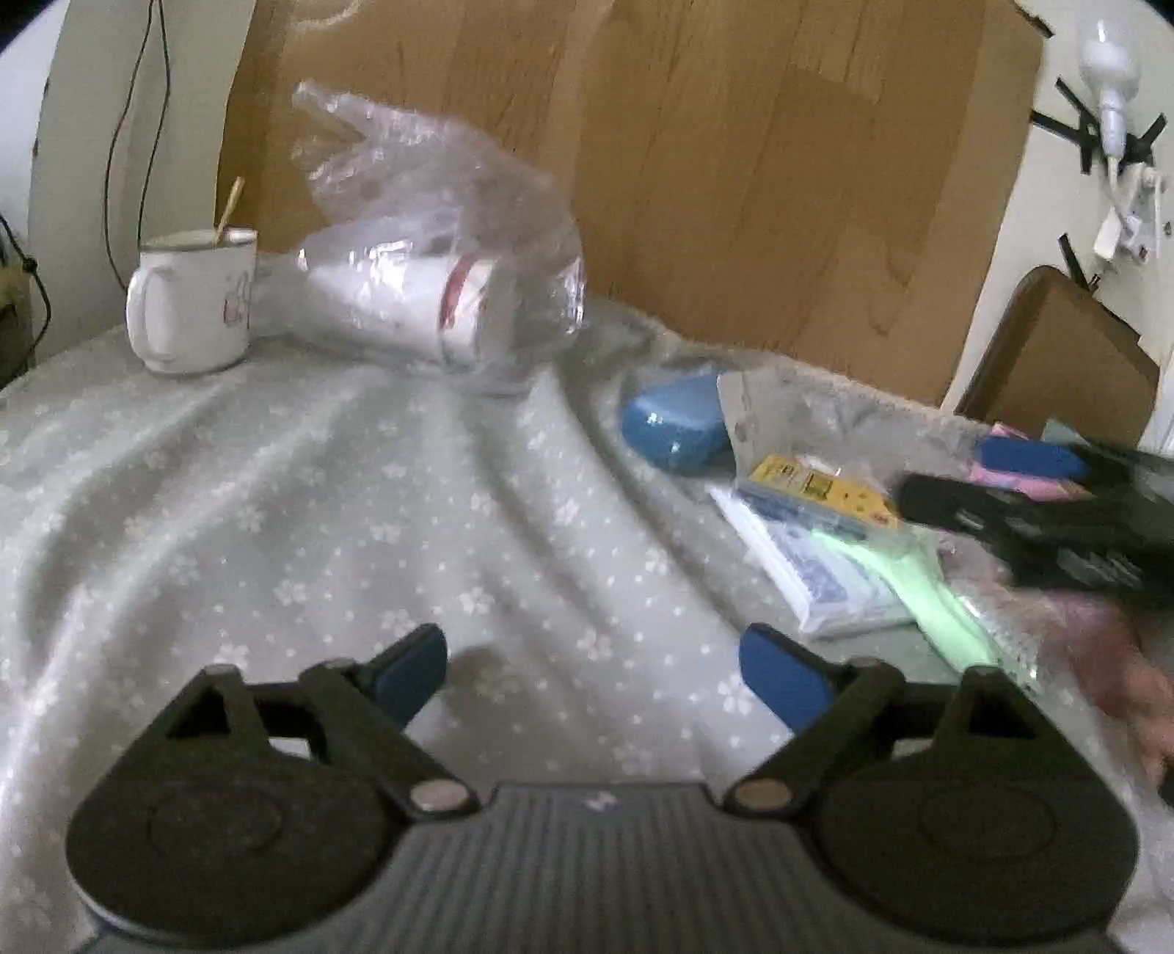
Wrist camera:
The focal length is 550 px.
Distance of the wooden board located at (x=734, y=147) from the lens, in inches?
14.2 in
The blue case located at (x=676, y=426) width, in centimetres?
5.5 cm
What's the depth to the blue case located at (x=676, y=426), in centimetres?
28.3 cm
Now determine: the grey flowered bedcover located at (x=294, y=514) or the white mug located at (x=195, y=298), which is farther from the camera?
The white mug
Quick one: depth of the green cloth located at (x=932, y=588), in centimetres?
20.4 cm
